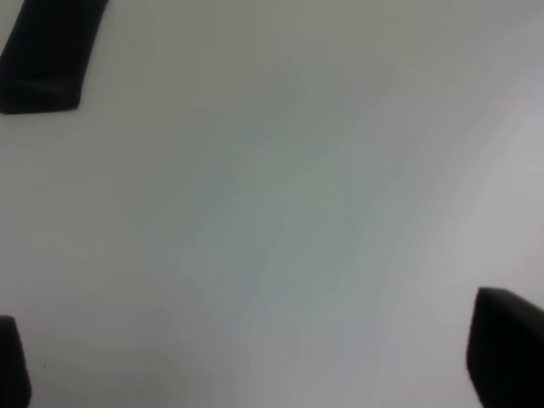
extra depth of point (244,53) over point (362,251): 4.6 inches
extra depth of the pouch at (40,57) over point (33,249): 2.8 inches
point (64,215) distance from viewpoint: 16.3 inches
far object point (470,159) vs point (259,367): point (470,159)
depth of point (291,196): 16.7 inches
real distance point (259,367) to the pouch at (40,57): 12.7 inches
